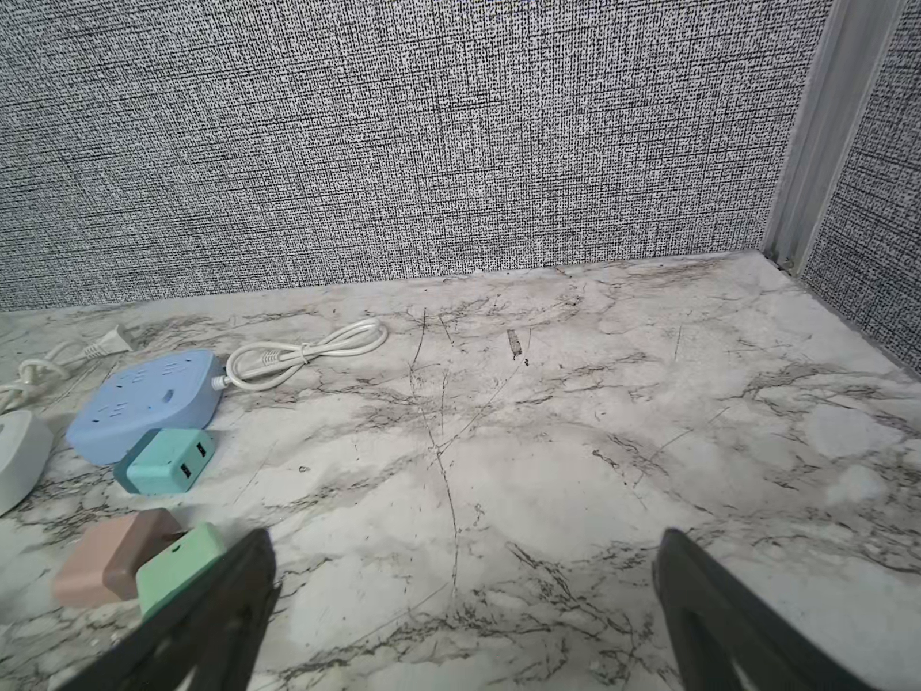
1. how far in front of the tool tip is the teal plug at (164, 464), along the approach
14.3 centimeters
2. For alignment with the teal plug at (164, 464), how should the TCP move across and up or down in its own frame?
21.0 centimeters left and 11.2 centimeters down
